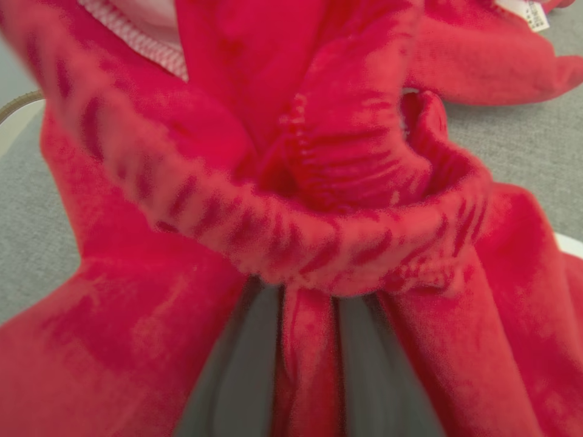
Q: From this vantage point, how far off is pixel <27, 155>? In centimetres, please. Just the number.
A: 12.9
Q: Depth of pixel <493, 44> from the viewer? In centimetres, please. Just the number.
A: 9.9
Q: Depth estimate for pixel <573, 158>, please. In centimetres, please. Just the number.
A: 10.9
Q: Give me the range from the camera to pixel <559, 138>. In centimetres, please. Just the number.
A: 11.3
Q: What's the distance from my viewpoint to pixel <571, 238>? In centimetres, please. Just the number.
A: 9.7
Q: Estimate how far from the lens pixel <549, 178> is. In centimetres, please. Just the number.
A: 10.6
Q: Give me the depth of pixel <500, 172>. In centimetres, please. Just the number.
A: 10.6
